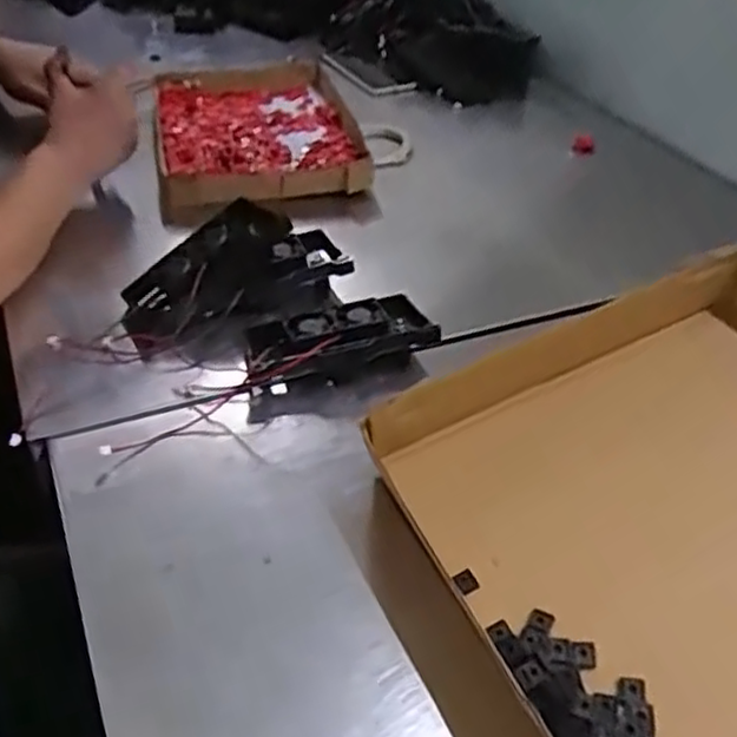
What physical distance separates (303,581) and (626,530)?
238 mm

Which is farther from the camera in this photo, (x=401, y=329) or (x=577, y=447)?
(x=401, y=329)

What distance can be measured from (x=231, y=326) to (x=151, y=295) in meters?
0.079

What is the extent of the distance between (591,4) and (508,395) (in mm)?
987

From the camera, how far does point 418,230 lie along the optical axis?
840 millimetres

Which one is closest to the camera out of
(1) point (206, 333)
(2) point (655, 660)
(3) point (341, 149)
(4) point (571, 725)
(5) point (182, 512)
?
(4) point (571, 725)

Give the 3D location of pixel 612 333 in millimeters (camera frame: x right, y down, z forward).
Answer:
(172, -25, 567)

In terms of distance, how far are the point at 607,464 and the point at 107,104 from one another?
706 millimetres

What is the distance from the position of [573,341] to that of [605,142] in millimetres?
1011

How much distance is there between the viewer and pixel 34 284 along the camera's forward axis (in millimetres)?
723

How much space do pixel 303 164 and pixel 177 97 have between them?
257 mm

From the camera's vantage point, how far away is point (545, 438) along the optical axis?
533 millimetres

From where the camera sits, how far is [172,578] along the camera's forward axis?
48.3cm

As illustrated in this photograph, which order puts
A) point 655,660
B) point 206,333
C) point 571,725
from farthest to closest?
point 206,333
point 655,660
point 571,725

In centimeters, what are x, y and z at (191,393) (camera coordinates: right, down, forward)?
(-13.6, 1.9, 60.5)

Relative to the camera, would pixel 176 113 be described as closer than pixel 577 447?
No

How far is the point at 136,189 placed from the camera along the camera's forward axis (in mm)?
903

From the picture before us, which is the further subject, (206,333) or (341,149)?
(341,149)

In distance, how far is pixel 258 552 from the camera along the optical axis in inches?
19.69

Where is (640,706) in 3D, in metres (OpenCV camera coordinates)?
(0.140, 0.174, 0.411)

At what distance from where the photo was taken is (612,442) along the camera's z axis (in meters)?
0.543

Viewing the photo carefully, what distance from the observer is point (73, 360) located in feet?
2.113

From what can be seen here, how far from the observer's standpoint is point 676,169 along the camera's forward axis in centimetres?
146.6
